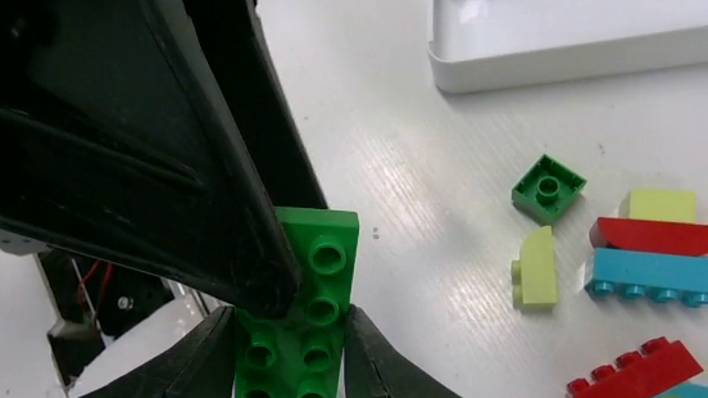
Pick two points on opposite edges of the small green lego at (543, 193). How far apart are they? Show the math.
True size ≈ 3.7 cm
Edge pixels: (528, 214), (564, 167)
Size in pixels = √((564 - 528)² + (214 - 167)²) = 59 px
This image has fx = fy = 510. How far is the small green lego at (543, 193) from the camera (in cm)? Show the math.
Depth = focal length · true size / size in pixels = 510 · 3.7 / 59 = 32.0 cm
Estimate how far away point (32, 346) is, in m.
0.461
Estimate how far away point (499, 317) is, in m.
0.331
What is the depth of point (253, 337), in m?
0.139
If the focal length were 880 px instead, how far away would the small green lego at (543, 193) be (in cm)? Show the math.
Depth = focal length · true size / size in pixels = 880 · 3.7 / 59 = 55.2 cm
